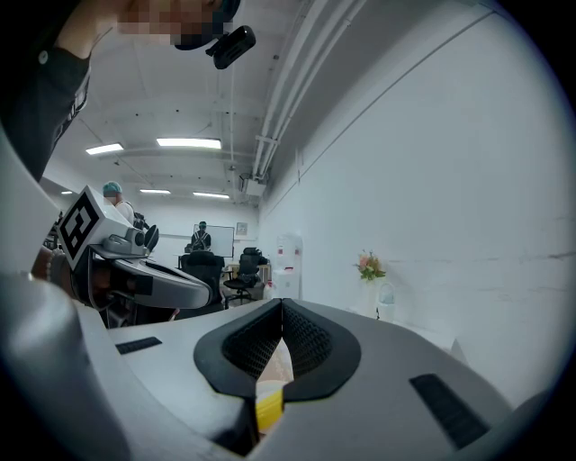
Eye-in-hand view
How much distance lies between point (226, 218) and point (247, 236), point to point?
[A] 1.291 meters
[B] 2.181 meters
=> A
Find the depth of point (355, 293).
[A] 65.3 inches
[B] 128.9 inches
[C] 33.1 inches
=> C
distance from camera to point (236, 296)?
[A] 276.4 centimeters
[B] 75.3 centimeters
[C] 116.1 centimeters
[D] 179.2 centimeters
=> A
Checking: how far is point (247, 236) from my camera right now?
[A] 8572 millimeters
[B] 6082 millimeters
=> B
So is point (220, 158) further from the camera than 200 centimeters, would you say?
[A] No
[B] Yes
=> B
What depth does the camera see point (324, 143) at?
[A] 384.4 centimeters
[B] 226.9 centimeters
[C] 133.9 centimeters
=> C
